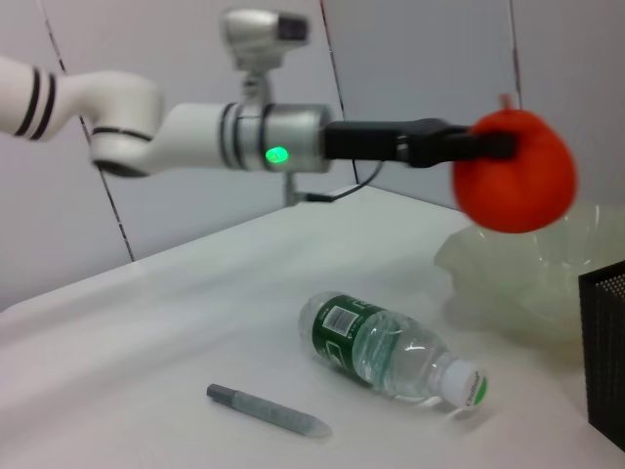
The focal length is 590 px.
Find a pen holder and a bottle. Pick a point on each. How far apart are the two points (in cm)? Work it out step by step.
Pen holder: pixel (602, 287), depth ≈ 36.4 cm
Bottle: pixel (381, 346), depth ≈ 44.4 cm
Offset in the image plane ≈ 13.6 cm
Depth offset = 44.4 − 36.4 = 8.0 cm
Straight-line distance = √(offset in the image plane² + depth offset²) = √(13.6² + 8.0²) = 15.8 cm
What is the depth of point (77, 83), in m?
0.522
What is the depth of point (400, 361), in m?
0.434
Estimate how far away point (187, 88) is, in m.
0.880
